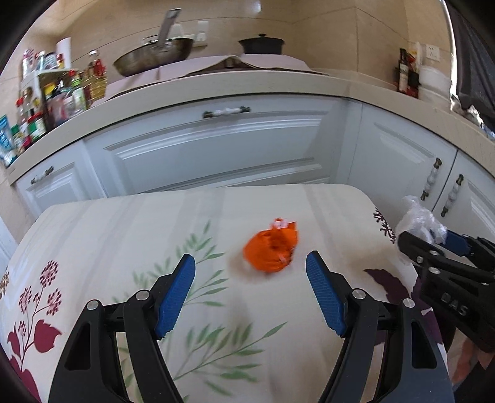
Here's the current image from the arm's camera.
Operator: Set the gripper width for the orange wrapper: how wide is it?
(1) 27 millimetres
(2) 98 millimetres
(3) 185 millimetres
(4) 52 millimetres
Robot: (4)
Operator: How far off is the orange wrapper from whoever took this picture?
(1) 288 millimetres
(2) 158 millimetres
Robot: (2)
